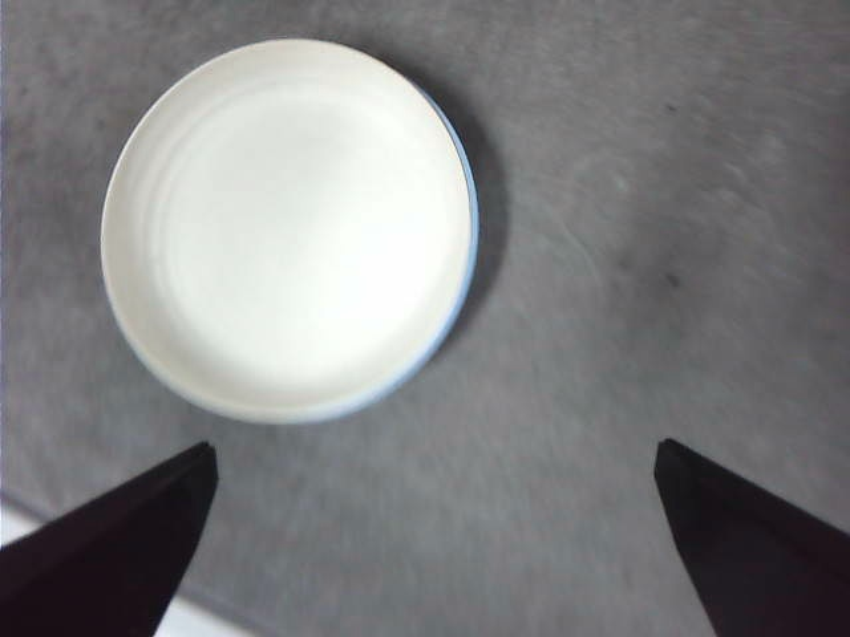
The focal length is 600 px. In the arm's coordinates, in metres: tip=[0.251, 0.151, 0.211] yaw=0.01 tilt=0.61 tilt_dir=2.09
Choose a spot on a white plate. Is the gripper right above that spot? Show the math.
White plate: at (290, 228)
Spot straight below the gripper: (555, 430)
Offset right in the image ~ -0.141 m
Offset up in the image ~ 0.108 m
Image right, in the arm's axes = (cos(yaw), sin(yaw)) = (cos(0.01), sin(0.01)) = (1.000, 0.010)
Image up, in the arm's axes = (-sin(yaw), cos(yaw)) = (-0.010, 1.000)
Move = offset right * image right + offset up * image up = -0.141 * (1.000, 0.010) + 0.108 * (-0.010, 1.000) = (-0.142, 0.107) m
New position = tip + move = (0.251, 0.151) + (-0.142, 0.107) = (0.109, 0.258) m
Distance to move = sqrt((-0.142)**2 + 0.107**2) = 0.178 m
Lined up (within 0.02 m)? 0.178 >= 0.02, so no
